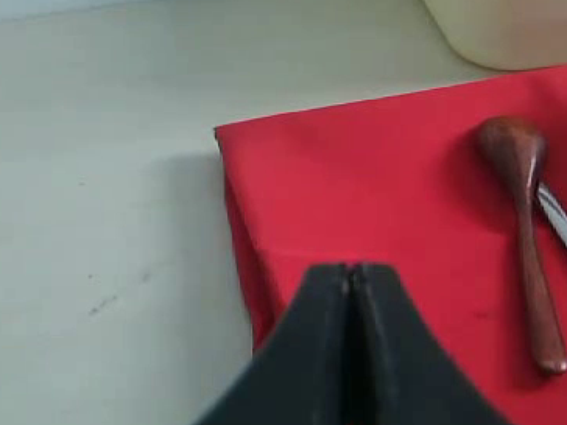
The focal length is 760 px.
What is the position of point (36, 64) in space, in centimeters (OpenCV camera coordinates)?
(-18.4, -11.1, 58.3)

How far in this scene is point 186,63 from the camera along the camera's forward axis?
1.858 ft

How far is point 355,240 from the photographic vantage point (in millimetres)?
384

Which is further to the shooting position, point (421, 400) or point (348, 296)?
point (348, 296)

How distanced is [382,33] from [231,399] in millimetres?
527

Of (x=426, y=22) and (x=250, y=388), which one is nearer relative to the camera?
(x=250, y=388)

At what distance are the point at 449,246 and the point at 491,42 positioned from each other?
7.69 inches

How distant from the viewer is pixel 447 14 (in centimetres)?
53.8

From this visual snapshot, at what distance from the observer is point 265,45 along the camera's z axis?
579mm

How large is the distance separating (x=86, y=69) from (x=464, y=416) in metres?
0.53

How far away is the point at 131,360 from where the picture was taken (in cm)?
35.2

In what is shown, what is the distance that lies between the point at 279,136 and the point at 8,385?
0.19 m

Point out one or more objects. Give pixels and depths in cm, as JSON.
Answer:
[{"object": "spoon", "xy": [531, 245], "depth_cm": 36.7}]

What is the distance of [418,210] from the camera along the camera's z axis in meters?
0.40

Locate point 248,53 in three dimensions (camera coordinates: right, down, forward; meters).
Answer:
(-0.027, -0.119, 0.570)

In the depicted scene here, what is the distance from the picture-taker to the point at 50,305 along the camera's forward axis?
38.3cm

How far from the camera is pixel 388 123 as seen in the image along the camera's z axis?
1.499 feet

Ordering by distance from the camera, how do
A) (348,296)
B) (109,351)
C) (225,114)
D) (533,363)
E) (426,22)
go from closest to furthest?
(348,296)
(533,363)
(109,351)
(225,114)
(426,22)
